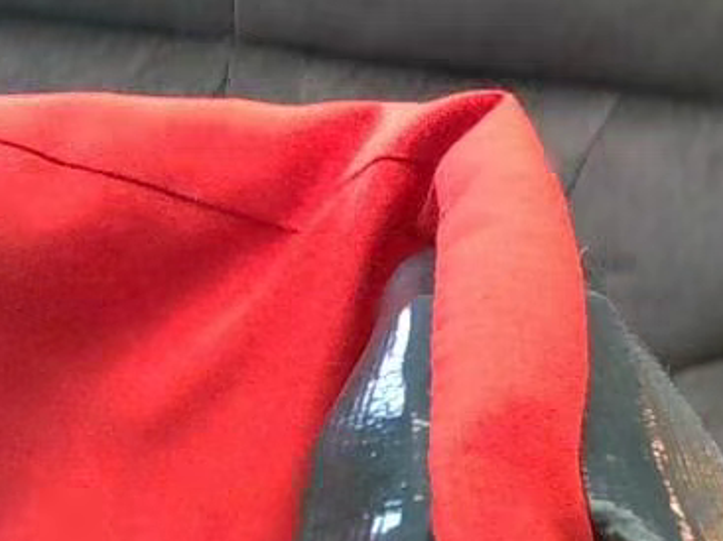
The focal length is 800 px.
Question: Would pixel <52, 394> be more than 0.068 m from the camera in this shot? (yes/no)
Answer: Yes

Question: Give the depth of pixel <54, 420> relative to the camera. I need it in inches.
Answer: The camera is 3.9 in from pixel <54, 420>.

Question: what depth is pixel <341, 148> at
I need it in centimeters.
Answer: It's 9.9 cm away.

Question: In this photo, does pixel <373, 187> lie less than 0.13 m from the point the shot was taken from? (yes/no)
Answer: Yes

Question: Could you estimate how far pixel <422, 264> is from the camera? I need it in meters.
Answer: 0.076 m.

